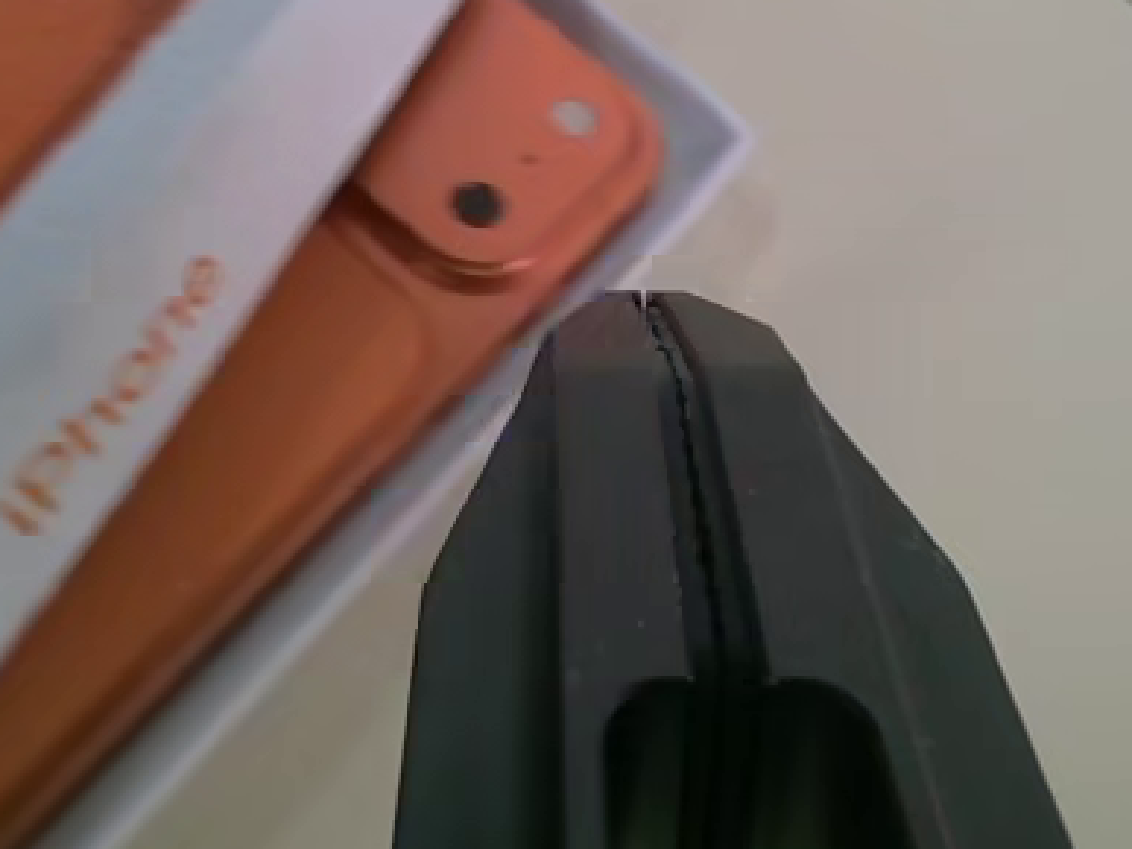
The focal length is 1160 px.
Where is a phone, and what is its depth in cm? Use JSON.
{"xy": [516, 153], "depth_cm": 16.6}
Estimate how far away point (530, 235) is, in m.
0.160
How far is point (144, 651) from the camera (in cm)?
12.4
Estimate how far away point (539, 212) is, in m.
0.163
